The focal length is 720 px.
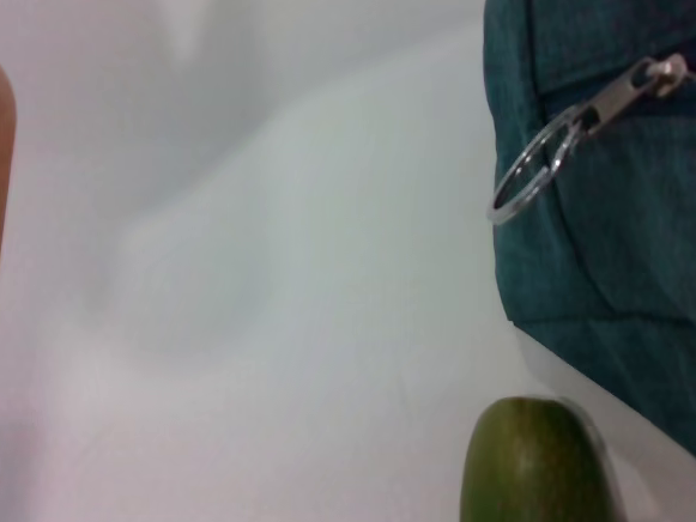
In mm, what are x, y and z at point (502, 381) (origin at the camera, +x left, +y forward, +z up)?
(-55, 258, -43)

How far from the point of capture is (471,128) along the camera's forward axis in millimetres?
289

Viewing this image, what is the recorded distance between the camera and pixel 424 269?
27.3 centimetres

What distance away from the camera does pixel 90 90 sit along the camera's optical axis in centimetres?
30.6

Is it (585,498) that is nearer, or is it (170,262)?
(585,498)

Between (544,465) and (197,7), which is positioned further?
(197,7)

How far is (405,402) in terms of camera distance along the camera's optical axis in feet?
0.847

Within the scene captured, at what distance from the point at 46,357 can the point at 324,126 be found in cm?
13.8

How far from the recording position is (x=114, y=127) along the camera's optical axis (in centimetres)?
30.0

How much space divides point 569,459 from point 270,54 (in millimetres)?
197

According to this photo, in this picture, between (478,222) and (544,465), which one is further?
(478,222)

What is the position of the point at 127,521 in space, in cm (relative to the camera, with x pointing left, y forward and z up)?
(7.6, 25.3, -9.0)

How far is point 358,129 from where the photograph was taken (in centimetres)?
29.2

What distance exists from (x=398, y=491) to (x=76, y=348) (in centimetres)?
12.9

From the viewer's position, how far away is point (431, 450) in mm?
253

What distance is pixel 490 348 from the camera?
10.31 inches

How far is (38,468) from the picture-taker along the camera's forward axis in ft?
0.854

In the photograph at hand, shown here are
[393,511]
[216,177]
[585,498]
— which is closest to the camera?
[585,498]

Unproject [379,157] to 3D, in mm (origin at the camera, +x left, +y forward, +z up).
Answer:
(-12, 288, 41)

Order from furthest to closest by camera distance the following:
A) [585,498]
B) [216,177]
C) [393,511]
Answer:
1. [216,177]
2. [393,511]
3. [585,498]

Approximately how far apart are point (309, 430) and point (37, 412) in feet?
0.326

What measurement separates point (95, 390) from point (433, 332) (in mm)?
125

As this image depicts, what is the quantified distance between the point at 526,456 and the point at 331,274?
10.0cm
